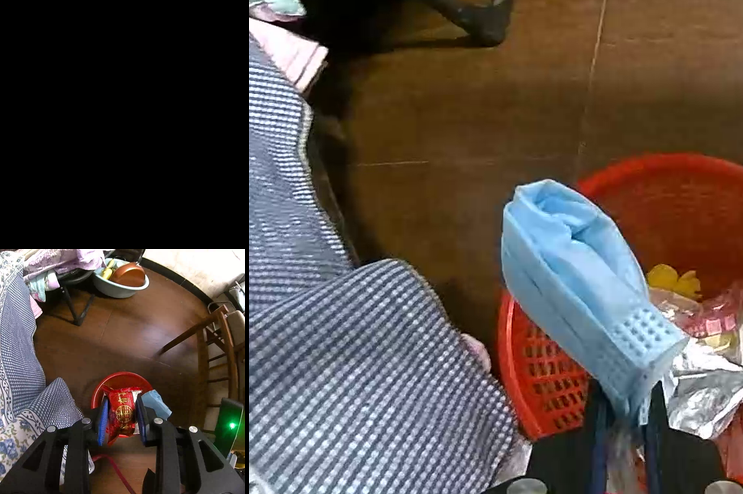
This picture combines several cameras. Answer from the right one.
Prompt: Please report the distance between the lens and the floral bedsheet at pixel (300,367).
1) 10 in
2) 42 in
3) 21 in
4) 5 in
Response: 1

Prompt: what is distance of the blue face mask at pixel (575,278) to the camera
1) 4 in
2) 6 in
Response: 1

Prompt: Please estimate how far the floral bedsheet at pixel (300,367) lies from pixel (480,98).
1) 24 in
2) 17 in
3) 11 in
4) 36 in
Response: 2

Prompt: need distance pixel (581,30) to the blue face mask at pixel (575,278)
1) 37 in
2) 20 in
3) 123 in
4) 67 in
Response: 2

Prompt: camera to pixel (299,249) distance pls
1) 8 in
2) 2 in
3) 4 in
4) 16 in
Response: 4

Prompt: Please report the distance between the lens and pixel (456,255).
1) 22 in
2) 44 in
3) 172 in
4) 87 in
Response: 1

